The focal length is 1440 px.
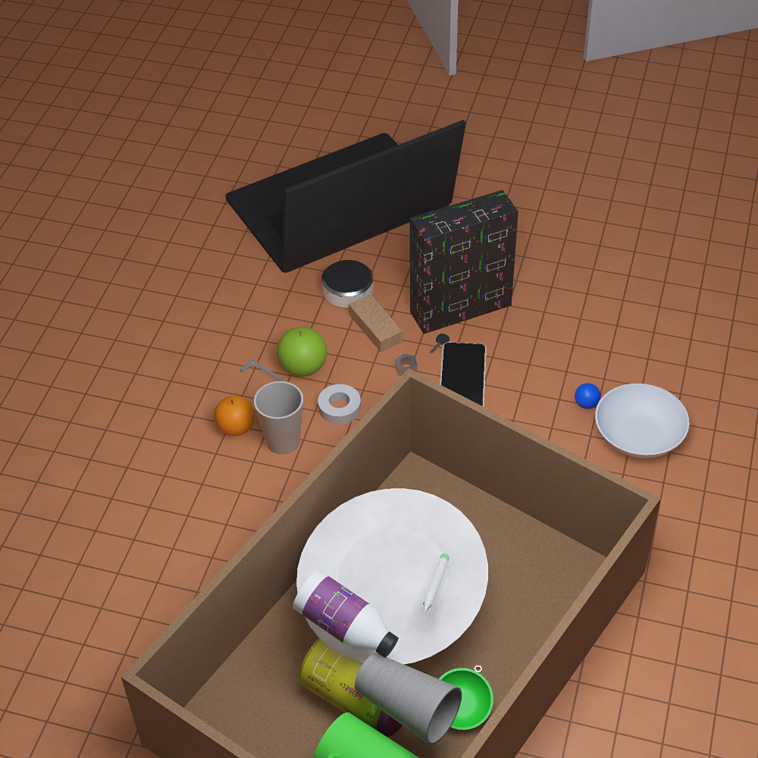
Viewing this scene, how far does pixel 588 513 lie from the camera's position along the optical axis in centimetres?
197.1

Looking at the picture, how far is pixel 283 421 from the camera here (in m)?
2.077

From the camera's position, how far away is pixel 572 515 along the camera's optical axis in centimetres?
199.8

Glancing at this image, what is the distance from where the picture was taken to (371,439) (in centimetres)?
199.9

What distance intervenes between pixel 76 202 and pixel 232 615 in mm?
968

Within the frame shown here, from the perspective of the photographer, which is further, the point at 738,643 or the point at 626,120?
the point at 626,120

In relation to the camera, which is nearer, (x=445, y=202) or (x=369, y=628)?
(x=369, y=628)

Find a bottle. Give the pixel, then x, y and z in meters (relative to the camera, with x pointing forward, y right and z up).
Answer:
[343, 615], at (1.756, -0.043, -0.288)

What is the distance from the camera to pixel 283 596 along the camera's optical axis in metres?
1.980

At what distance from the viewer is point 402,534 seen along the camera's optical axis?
1.917 metres

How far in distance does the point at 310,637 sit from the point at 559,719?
0.348 m

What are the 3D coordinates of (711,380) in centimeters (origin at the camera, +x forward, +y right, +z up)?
(223.1, 51.5, -0.3)

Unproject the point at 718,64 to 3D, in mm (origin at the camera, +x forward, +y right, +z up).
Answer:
(2765, 652, 604)

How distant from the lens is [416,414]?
2071mm

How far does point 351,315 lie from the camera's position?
91.70 inches

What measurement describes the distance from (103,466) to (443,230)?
618 millimetres

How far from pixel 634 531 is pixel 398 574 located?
0.311 m

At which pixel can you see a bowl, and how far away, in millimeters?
(641,420), 2175 millimeters

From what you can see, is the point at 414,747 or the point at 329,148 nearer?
the point at 414,747
